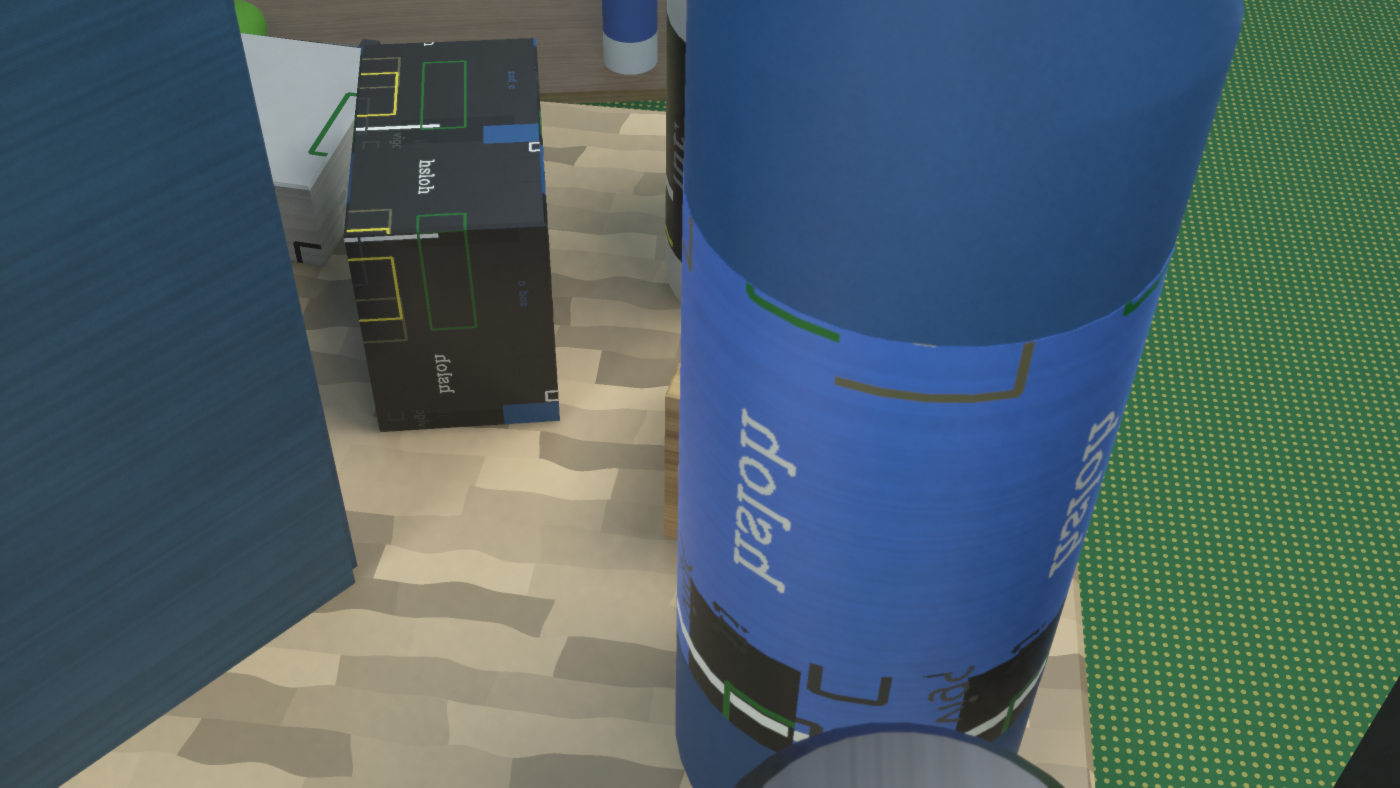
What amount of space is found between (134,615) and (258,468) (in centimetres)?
3.9

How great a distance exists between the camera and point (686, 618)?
0.293 meters

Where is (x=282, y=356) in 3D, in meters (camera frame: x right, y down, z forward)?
(-0.085, -0.008, 0.307)

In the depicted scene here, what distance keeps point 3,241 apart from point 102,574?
82 millimetres

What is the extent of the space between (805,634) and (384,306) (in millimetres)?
159

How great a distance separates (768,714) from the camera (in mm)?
281

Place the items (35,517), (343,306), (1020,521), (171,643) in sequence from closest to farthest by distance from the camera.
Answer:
(1020,521)
(35,517)
(171,643)
(343,306)

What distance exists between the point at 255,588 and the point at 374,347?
0.231 ft

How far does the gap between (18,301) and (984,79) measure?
0.550 ft

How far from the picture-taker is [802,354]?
216 millimetres

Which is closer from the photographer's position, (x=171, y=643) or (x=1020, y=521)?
(x=1020, y=521)

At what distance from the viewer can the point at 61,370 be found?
0.880 ft

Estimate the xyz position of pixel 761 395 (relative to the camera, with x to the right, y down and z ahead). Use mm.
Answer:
(9, 0, 228)

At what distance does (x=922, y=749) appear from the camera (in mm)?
180

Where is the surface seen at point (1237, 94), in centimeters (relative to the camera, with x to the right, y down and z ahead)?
(59.9, -33.4, 168.6)

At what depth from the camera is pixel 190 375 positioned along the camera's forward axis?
0.291 meters

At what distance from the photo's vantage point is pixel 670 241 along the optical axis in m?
0.433

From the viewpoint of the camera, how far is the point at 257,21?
5.409ft

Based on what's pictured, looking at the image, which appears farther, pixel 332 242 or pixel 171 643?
pixel 332 242

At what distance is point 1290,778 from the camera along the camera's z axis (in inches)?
42.05

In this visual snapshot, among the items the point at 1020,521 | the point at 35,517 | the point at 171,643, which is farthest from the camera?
the point at 171,643

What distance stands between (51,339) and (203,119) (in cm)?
4.7

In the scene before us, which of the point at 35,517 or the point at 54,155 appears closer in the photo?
the point at 54,155
